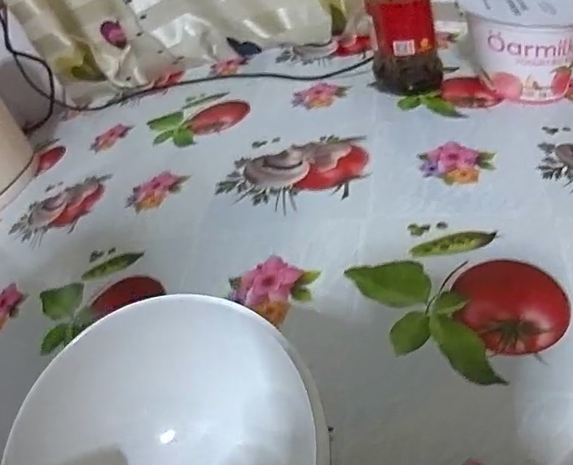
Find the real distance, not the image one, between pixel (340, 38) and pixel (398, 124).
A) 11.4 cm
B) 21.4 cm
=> B) 21.4 cm
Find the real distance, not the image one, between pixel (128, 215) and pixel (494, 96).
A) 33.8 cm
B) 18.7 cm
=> A) 33.8 cm
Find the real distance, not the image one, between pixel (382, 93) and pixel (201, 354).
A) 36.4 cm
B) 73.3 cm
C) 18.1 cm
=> A) 36.4 cm
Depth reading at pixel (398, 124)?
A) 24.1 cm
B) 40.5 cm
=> B) 40.5 cm
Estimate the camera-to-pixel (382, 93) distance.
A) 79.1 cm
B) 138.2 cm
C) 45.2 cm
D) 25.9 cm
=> C) 45.2 cm
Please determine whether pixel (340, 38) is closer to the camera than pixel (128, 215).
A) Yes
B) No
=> B) No
